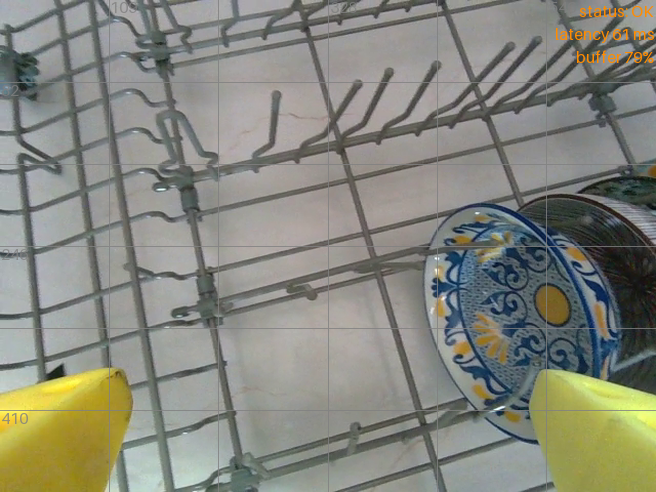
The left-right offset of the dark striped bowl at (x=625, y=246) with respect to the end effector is 12.6 cm to the right.
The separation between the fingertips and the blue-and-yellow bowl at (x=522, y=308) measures 19.2 cm.
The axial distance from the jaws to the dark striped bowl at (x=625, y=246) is 8.5 cm.
